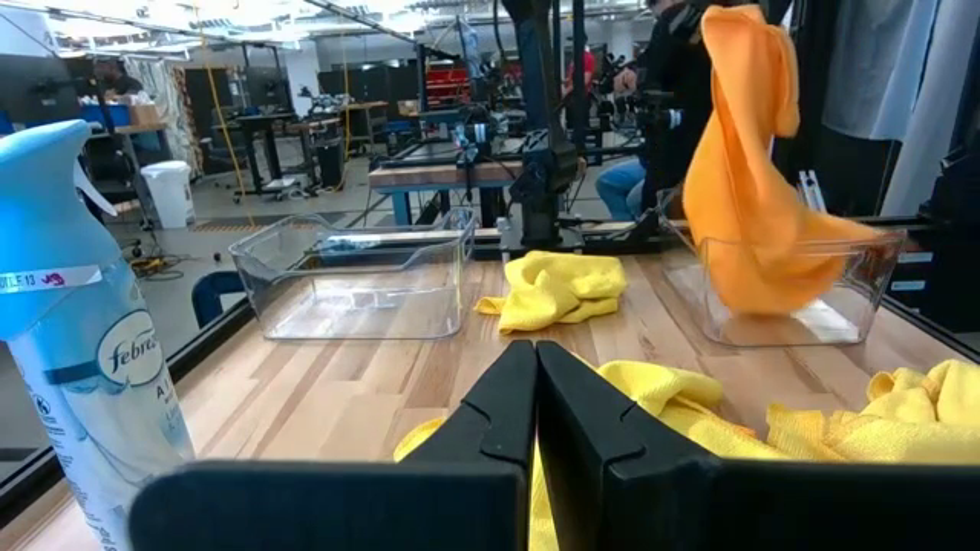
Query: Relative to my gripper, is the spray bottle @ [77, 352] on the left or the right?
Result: It's left for the spray bottle @ [77, 352].
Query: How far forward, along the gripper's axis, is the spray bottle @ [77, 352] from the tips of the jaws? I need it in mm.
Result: Looks like 116 millimeters.
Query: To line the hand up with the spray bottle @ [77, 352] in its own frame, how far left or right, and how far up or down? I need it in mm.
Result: Shift 214 millimeters to the left and 60 millimeters down.
